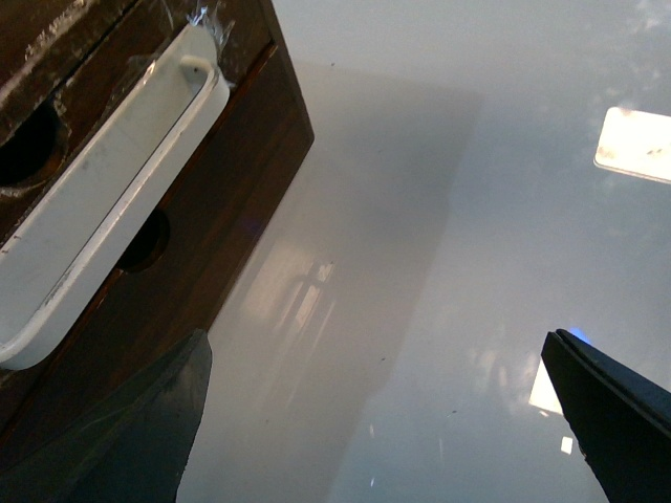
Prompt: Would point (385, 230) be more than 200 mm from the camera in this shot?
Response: Yes

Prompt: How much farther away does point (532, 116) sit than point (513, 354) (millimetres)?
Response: The depth gap between point (513, 354) and the farther point (532, 116) is 93 mm.

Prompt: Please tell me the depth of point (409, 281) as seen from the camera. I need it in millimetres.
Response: Measured from the camera, point (409, 281) is 330 mm away.

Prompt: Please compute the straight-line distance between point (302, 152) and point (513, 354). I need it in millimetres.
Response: Point (302, 152) and point (513, 354) sit about 249 mm from each other.

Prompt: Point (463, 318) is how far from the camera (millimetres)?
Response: In this image, the depth of point (463, 318) is roughly 308 mm.

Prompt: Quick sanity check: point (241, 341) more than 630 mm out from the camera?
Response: No

